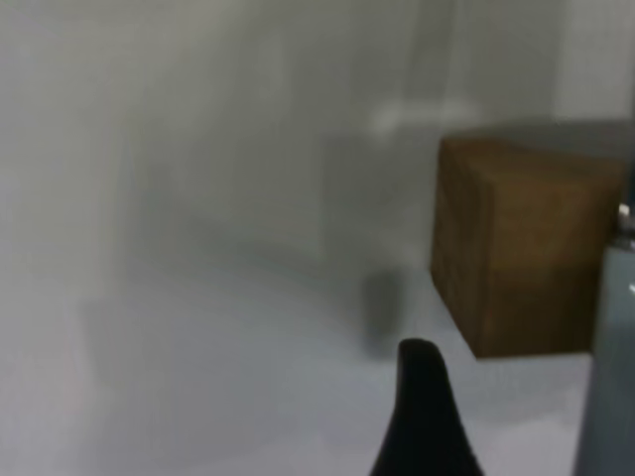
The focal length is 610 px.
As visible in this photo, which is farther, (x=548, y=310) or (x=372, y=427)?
(x=372, y=427)

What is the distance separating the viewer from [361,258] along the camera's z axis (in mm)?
135

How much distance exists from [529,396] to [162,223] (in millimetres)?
99

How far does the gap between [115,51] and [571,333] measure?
9.7cm

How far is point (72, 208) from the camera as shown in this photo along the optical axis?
12.6 centimetres

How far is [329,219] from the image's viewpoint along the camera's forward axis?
0.131 metres

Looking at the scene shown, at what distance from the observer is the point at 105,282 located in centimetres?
13.3

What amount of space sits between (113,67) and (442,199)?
0.070 meters

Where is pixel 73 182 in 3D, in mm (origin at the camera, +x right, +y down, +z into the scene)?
(-51, -13, 124)

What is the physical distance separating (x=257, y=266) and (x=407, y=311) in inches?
1.44

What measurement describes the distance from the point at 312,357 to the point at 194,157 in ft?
0.178

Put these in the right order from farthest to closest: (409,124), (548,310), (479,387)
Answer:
(479,387), (409,124), (548,310)

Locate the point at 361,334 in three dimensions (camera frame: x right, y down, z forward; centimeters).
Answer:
(0.9, 2.1, 14.3)

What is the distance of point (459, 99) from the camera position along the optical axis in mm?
124

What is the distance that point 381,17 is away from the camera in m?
0.117

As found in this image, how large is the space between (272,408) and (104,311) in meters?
0.046

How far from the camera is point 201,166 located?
0.409 ft

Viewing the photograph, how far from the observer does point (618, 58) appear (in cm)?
12.3

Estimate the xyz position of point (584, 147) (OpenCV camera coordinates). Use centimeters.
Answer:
(5.5, -2.1, 13.0)

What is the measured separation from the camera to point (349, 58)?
0.119m

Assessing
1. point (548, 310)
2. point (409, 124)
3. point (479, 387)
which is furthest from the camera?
point (479, 387)

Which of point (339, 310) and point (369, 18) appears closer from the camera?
point (369, 18)

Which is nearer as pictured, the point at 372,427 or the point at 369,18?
the point at 369,18
